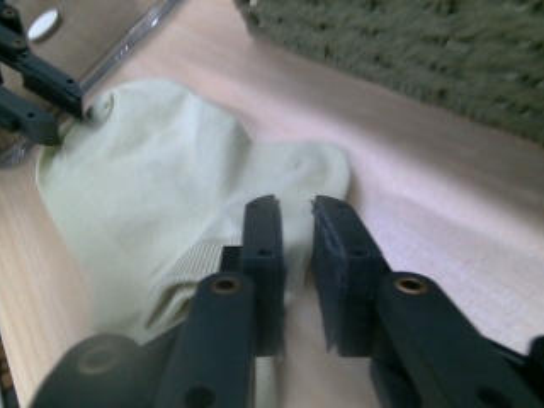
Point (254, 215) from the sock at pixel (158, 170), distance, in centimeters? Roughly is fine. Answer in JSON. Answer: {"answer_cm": 10}
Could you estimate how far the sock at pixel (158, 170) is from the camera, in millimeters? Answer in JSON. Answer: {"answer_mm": 176}
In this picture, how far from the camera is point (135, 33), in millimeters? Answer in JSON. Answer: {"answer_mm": 260}
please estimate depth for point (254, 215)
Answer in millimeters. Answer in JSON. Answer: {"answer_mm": 89}
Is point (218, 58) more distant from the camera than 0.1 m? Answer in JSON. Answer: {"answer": true}
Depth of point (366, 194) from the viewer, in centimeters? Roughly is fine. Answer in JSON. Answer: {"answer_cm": 14}
